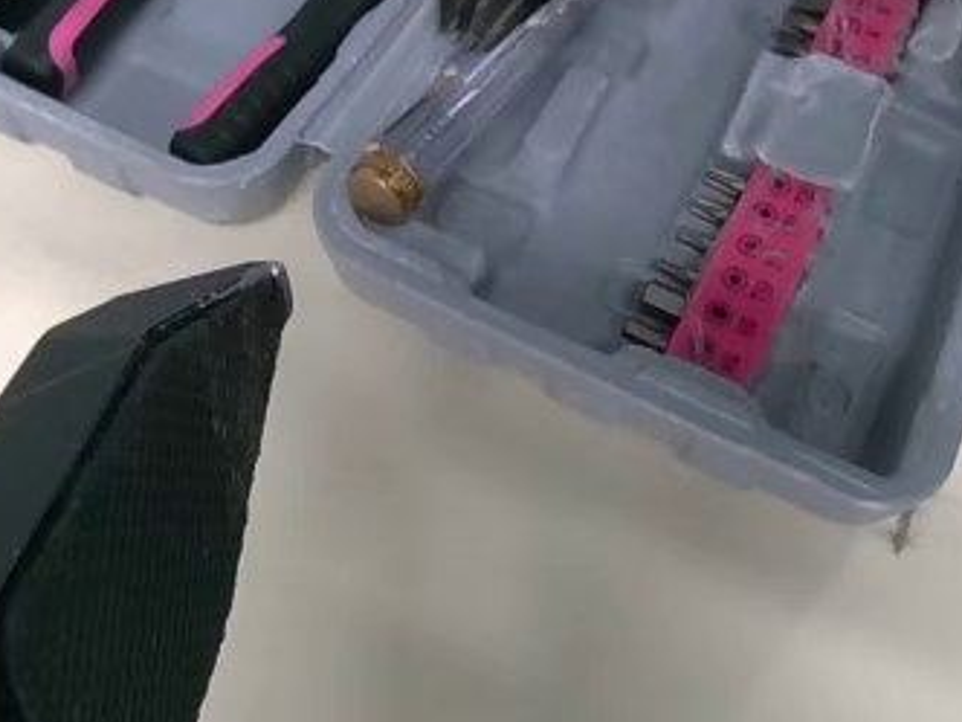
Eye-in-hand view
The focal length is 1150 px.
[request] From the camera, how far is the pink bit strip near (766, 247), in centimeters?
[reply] Its depth is about 21 centimeters.
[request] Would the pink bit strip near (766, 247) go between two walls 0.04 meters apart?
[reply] yes
